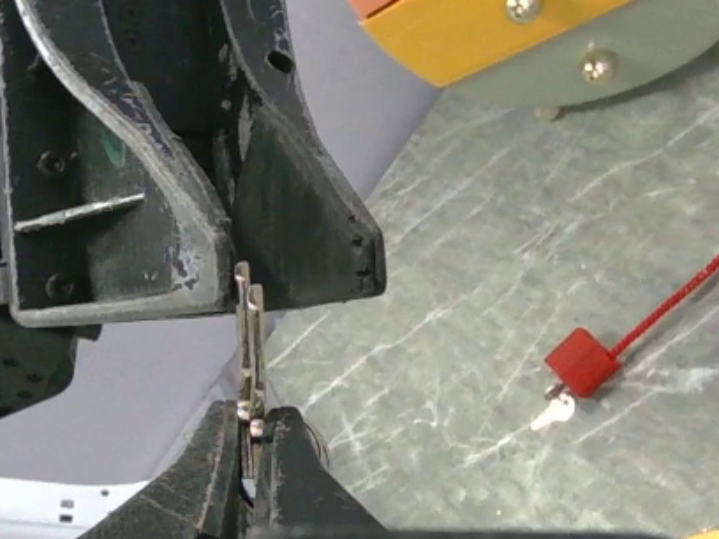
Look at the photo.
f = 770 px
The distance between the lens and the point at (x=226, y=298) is 134 mm.
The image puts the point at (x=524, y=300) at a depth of 561 mm.
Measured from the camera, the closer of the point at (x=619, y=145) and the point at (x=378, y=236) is the point at (x=378, y=236).
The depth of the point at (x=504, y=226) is 608 mm.
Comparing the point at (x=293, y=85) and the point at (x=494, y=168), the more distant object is the point at (x=494, y=168).
